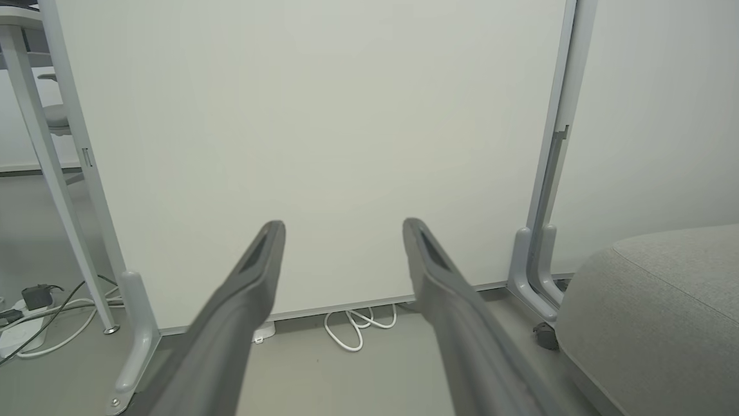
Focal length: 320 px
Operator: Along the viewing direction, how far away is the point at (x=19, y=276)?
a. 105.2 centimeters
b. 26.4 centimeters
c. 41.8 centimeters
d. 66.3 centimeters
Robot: a. 105.2 centimeters
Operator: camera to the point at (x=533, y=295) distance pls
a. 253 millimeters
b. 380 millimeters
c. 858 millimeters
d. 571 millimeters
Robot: c. 858 millimeters
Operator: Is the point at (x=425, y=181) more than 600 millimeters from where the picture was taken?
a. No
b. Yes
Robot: b. Yes
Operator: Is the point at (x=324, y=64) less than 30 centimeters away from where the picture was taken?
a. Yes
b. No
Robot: b. No
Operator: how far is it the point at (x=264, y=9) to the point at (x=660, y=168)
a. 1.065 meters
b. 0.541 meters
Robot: a. 1.065 meters
